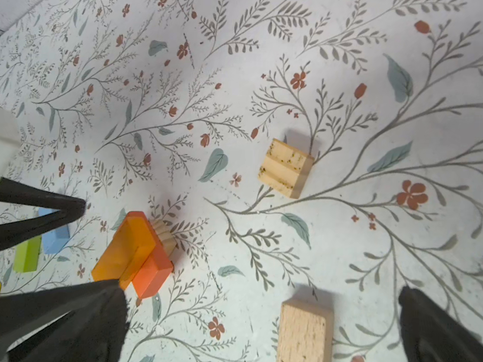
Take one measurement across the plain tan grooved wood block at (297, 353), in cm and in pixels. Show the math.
True span ≈ 3.2 cm
Opposite edges: (277, 352), (330, 356)
Apparent span = √((330 − 277)² + (356 − 352)²) = 53 px
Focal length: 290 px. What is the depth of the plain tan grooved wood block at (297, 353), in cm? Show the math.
Depth = focal length × true span / apparent span = 290 × 3.2 / 53 = 17.5 cm
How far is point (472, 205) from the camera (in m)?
0.15
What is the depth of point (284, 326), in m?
0.17
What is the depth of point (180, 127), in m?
0.28
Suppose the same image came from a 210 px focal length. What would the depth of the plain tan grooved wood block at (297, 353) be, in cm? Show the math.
Depth = focal length × true span / apparent span = 210 × 3.2 / 53 = 12.7 cm
